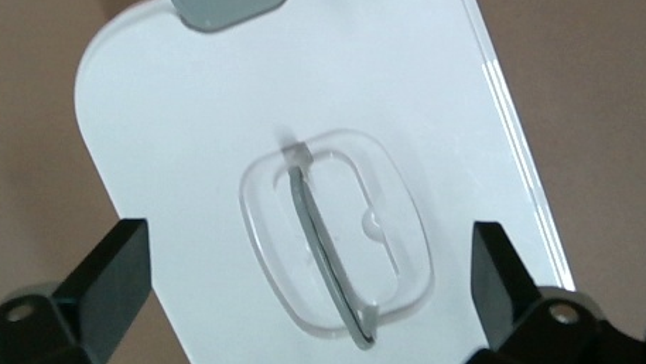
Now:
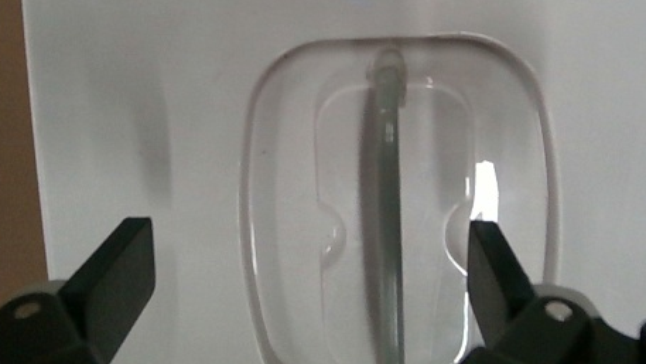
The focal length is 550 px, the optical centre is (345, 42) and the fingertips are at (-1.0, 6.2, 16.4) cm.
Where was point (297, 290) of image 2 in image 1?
[300, 282]
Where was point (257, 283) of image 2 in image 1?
[278, 285]
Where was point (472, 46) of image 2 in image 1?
[340, 132]
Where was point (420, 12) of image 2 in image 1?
[307, 126]
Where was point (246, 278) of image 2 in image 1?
[271, 285]
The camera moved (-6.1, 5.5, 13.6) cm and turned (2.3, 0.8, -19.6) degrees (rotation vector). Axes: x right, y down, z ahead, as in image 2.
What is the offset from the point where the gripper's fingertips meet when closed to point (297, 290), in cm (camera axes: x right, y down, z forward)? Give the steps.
Match in image 1: (300, 282)
Lens distortion: small
Without the rotation = (300, 282) rotated by (-2.3, -0.8, 19.6) degrees = (208, 278)
Disparity in x = 208 - 297 = -89 px
Pixels from centre = 208 - 345 = -137 px
Depth = (focal length * move right - pixels from centre * move ahead) / disparity = (550 * (-6.1) - (-137) * 13.6) / (-89) = (-3355 - (-1863.2)) / (-89) = -1491.8 / (-89) = 16.8 cm
Right of the camera = (x - centre x) * depth / focal length = (297 - 345) * 16.8 / 550 = -1.5 cm
Down from the camera = (y - centre y) * depth / focal length = (290 - 42) * 16.8 / 550 = 7.6 cm
From the fingertips = (right, down, depth) - fingertips = (-1.5, 7.6, 16.8) - (-1.0, 6.2, 16.4) = (-0.5, 1.4, 0.4) cm
Between the fingers? maybe
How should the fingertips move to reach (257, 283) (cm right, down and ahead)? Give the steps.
Match in image 1: (278, 285)
Lens distortion: small
Without the rotation = (278, 285) rotated by (-2.3, -0.8, 19.6) degrees = (186, 273)
Disparity in x = 186 - 257 = -71 px
Pixels from centre = 186 - 345 = -159 px
Depth = (focal length * move right - pixels from centre * move ahead) / disparity = (550 * (-6.1) - (-159) * 13.6) / (-71) = (-3355 - (-2162.4)) / (-71) = -1192.6 / (-71) = 16.8 cm
Right of the camera = (x - centre x) * depth / focal length = (257 - 345) * 16.8 / 550 = -2.7 cm
Down from the camera = (y - centre y) * depth / focal length = (283 - 42) * 16.8 / 550 = 7.4 cm
From the fingertips = (right, down, depth) - fingertips = (-2.7, 7.4, 16.8) - (-1.0, 6.2, 16.4) = (-1.7, 1.2, 0.4) cm
Between the fingers? maybe
